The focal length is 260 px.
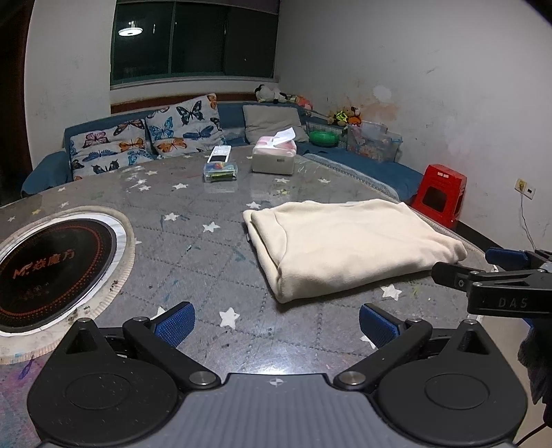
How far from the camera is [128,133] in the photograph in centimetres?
154.1

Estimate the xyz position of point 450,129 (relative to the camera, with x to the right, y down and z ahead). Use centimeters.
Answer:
(132.8, -87.4, 150.3)

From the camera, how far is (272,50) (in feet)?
8.805

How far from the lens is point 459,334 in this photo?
7.1 cm

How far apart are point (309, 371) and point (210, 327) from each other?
0.290ft

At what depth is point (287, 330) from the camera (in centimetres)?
20.5

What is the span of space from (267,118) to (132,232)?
2.196m

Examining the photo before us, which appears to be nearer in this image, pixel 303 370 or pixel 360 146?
pixel 303 370

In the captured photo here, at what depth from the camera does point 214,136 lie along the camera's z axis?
1.933 m

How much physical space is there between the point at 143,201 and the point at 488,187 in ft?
6.790

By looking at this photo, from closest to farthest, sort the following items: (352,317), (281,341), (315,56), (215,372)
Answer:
(215,372) < (281,341) < (352,317) < (315,56)

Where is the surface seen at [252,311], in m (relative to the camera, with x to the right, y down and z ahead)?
(-0.022, 0.061, 0.220)

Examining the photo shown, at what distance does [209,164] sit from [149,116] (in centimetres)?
164.0

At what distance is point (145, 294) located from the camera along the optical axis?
22.1 cm

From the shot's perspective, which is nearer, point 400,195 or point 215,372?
point 215,372

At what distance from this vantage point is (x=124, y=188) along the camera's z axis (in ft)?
1.403

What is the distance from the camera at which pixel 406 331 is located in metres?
0.084

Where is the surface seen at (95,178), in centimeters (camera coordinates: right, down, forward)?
(-42.4, -14.9, 47.4)

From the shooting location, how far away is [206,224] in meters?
0.338

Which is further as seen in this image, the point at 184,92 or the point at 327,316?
the point at 184,92

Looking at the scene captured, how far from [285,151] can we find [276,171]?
48 mm

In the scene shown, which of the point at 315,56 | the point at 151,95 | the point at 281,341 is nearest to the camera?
the point at 281,341

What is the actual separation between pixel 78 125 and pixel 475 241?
3.202m
